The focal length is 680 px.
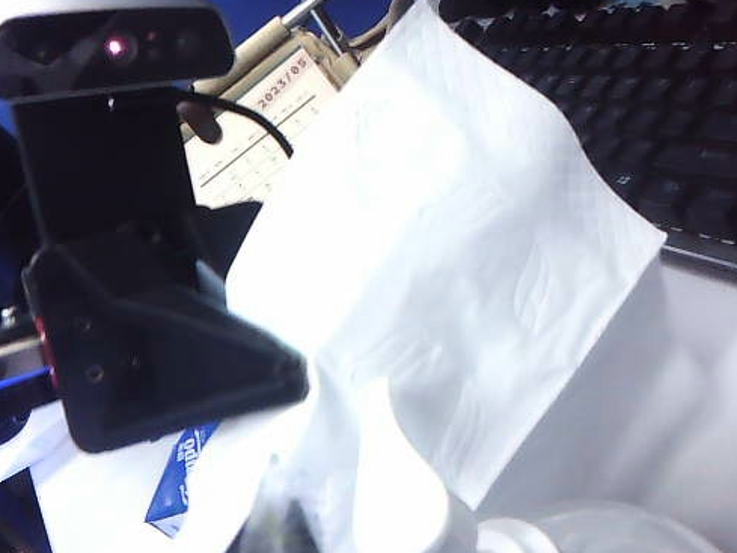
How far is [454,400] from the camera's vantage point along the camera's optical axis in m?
0.171

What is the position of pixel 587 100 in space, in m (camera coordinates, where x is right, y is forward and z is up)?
(0.119, 0.374, 0.096)

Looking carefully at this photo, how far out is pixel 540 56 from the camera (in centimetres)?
42.4

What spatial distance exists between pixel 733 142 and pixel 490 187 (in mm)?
178

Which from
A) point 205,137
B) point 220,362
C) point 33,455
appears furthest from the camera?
point 33,455

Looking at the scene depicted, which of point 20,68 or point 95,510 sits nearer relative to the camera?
point 20,68

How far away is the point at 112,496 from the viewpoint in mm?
456

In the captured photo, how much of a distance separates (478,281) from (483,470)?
0.151 ft

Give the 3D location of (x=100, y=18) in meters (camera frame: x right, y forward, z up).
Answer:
(-0.072, 0.178, 0.069)

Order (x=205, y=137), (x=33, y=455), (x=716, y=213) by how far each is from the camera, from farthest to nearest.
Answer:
(x=33, y=455) → (x=205, y=137) → (x=716, y=213)

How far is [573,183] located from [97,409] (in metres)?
0.142

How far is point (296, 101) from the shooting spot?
16.85 inches

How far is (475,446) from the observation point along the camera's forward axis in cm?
17.1

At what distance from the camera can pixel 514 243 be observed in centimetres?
17.4

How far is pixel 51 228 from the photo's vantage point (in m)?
0.202

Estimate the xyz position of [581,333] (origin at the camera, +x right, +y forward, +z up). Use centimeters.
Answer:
(5.4, 17.7, -1.4)

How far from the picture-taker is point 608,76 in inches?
14.60

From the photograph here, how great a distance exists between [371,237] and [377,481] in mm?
60

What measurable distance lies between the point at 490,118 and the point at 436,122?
14mm

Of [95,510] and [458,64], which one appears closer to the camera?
[458,64]

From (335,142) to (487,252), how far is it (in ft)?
0.154

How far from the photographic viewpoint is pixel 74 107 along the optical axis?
19.7 cm

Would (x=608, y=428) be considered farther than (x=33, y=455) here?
No
